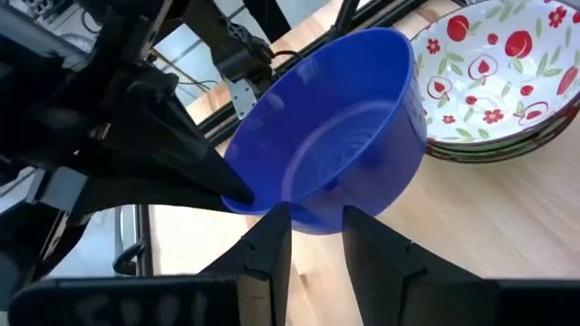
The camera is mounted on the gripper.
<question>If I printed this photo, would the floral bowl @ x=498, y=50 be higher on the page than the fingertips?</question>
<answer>Yes</answer>
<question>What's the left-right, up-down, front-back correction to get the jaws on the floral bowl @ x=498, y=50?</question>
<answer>Right 14.9 centimeters, up 6.3 centimeters, forward 14.5 centimeters</answer>
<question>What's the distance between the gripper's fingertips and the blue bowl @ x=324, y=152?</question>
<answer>8.6 centimeters</answer>
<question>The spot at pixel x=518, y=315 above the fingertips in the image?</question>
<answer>No</answer>
